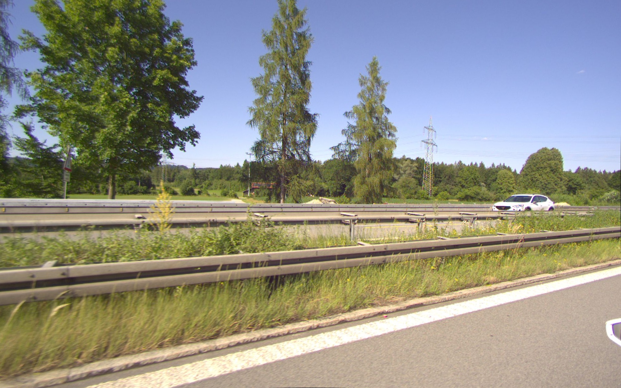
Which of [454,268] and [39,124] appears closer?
[454,268]

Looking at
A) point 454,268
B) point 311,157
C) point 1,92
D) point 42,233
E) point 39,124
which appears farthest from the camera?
point 311,157

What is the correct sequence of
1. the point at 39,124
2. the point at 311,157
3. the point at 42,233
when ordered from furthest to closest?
the point at 311,157, the point at 39,124, the point at 42,233

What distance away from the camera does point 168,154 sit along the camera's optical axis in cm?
1978

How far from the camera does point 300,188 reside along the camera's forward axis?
21988mm

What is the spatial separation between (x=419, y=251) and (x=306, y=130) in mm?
16720

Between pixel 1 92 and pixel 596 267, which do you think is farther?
pixel 1 92

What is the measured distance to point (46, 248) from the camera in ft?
11.8

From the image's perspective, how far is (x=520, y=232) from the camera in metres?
6.90

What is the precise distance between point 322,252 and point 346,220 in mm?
2329

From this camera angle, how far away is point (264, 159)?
22.2 m

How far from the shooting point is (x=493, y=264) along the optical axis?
243 inches

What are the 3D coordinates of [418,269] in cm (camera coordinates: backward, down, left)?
(-561, 123, -185)

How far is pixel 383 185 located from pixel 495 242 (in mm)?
21628

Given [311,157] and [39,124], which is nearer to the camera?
[39,124]

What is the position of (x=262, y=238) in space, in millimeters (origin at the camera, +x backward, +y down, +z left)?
(-4608, 579, 735)

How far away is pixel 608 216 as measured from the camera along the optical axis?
1177 cm

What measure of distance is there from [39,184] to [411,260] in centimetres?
2048

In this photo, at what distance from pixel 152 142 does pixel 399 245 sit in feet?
46.9

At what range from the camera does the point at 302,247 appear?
189 inches

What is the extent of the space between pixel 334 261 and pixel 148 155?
1490cm

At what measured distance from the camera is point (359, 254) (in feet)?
16.0

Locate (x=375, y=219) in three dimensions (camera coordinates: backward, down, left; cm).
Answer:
(-741, 53, -144)
